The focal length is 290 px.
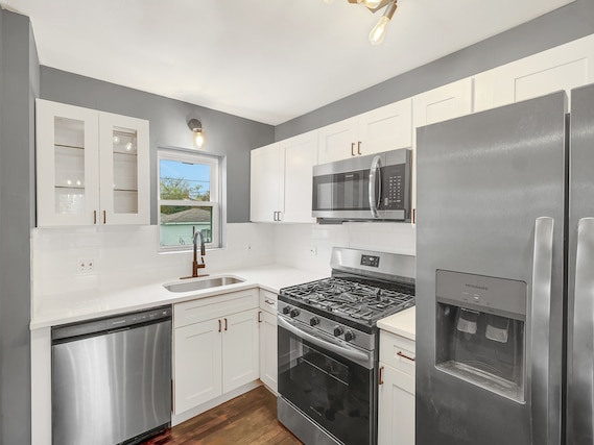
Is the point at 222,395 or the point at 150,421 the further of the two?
the point at 222,395

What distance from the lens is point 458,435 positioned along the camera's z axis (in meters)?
1.08

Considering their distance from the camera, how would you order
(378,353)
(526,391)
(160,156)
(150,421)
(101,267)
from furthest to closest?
(160,156) > (101,267) > (150,421) > (378,353) > (526,391)

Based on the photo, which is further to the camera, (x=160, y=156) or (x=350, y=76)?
(x=160, y=156)

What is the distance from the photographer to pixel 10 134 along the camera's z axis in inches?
62.7

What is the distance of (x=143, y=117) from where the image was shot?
8.46 feet

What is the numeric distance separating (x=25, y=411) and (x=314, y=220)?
2.19 metres

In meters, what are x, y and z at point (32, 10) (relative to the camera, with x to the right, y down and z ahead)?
(-1.44, -1.16, 1.57)

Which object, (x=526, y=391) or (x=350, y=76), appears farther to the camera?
(x=350, y=76)

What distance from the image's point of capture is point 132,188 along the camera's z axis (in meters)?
2.33

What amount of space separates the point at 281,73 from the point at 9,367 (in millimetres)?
2542

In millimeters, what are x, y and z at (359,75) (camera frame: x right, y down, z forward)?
(497, -1171, 2325)

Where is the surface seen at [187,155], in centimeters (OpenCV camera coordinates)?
(-113, -69, 298)

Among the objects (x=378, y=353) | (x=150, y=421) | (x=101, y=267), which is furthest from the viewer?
(x=101, y=267)

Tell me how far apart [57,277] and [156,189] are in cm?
102

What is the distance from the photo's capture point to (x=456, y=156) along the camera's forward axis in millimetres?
1077

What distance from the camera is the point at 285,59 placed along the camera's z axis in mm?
2076

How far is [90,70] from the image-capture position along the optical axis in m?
2.20

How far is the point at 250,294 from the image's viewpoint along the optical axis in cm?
249

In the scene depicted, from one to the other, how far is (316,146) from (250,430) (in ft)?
7.32

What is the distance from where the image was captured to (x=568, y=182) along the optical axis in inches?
33.2

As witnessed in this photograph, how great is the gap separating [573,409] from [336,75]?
2.31 m

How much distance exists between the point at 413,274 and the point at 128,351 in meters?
2.00
